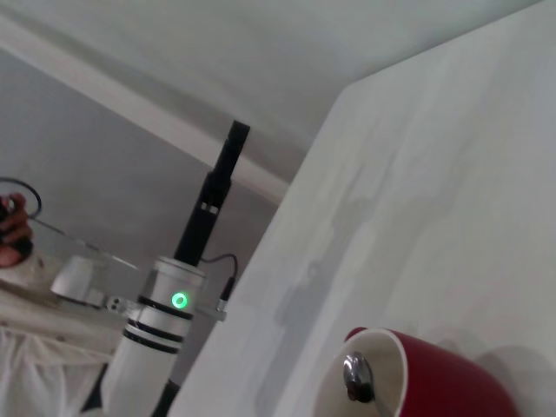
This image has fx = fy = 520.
<question>how far away is the surface at 89,221 from the camera in this shot</question>
<answer>1522 millimeters.</answer>
<question>What's the distance from my viewpoint to the surface at 49,187?</question>
<answer>1482 millimeters.</answer>
<question>Of the surface at 426,392 and the surface at 83,34, which one is farther from the camera?</question>
<answer>The surface at 83,34.</answer>
